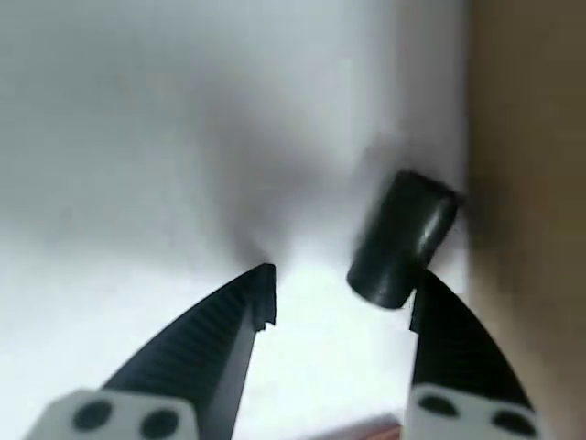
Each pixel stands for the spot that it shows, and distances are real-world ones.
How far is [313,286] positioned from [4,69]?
9.8 centimetres

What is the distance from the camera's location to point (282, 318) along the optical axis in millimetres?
131

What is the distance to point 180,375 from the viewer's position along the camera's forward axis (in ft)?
0.281

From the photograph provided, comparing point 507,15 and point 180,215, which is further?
point 180,215

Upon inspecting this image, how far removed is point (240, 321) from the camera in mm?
104

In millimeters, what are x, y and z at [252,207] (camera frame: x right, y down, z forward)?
(-14, -4, 116)

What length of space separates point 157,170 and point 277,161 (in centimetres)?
3.2

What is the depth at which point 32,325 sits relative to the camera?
0.412 feet

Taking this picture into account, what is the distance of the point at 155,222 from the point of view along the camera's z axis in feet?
0.380

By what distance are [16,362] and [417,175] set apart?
0.447ft

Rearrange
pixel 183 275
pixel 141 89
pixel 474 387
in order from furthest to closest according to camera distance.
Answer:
1. pixel 183 275
2. pixel 141 89
3. pixel 474 387

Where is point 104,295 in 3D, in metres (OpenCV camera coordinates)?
(-0.058, 0.022, 0.123)

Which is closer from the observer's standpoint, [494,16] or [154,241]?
[494,16]

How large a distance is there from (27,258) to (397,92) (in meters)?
0.112

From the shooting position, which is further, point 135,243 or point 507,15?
point 135,243

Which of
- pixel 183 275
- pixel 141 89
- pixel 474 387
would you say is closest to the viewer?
pixel 474 387

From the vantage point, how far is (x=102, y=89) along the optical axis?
0.334 ft

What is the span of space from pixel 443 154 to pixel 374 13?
0.041 m

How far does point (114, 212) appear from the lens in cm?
11.4

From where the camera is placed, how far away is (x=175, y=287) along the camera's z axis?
0.124 m

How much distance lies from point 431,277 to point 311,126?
57 mm

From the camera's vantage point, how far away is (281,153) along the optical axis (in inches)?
4.37

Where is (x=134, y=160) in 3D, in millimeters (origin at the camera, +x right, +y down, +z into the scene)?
(-44, -16, 109)
